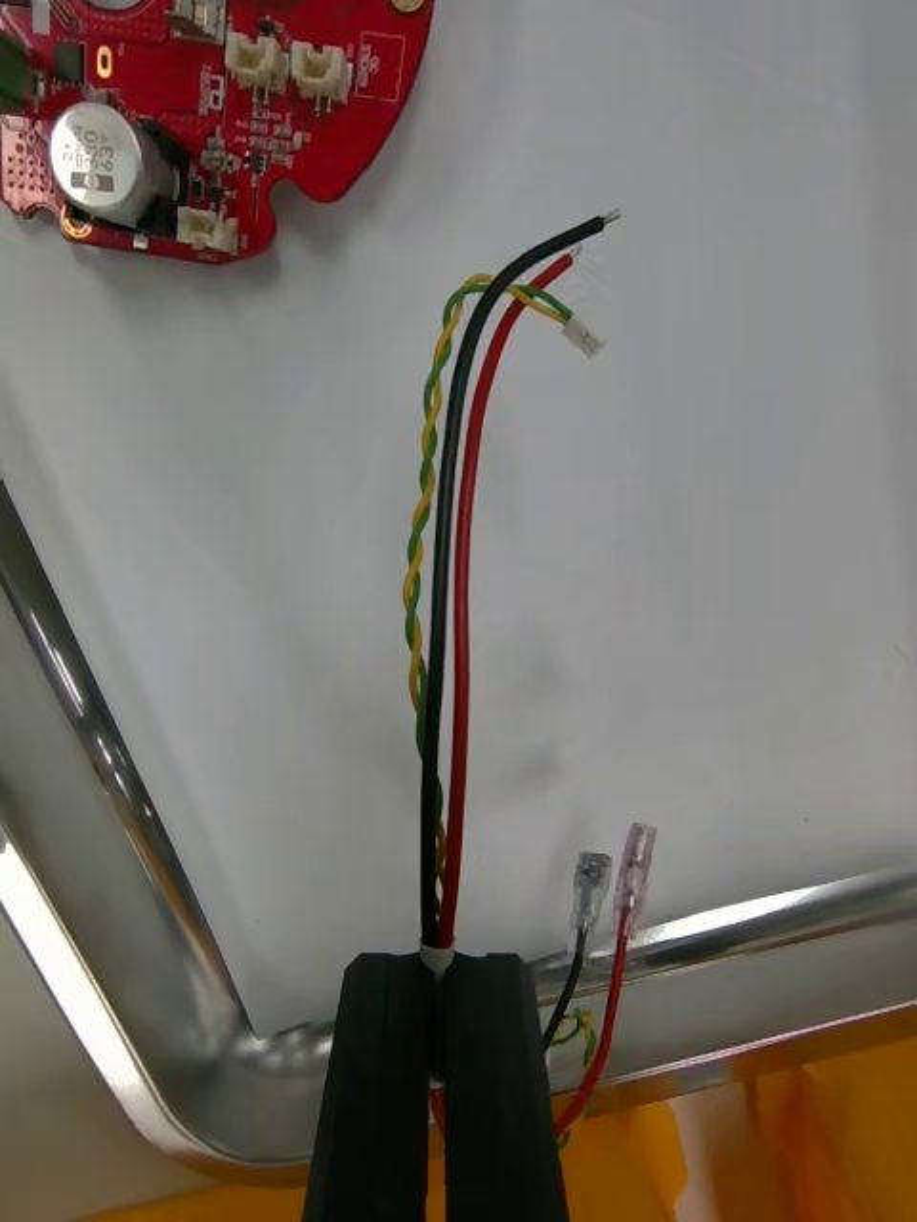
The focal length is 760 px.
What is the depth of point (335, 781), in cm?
18.4
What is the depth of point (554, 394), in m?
0.158
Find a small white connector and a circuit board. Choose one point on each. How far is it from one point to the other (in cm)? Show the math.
Small white connector: at (266, 62), depth ≈ 12.2 cm
Circuit board: at (220, 107), depth ≈ 12.7 cm
Difference in the image plane ≈ 1.0 cm
Depth difference = 12.7 - 12.2 = 0.5 cm
Straight-line distance = √(difference in the image plane² + depth difference²) = √(1.0² + 0.5²) = 1.1 cm
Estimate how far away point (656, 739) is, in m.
0.184
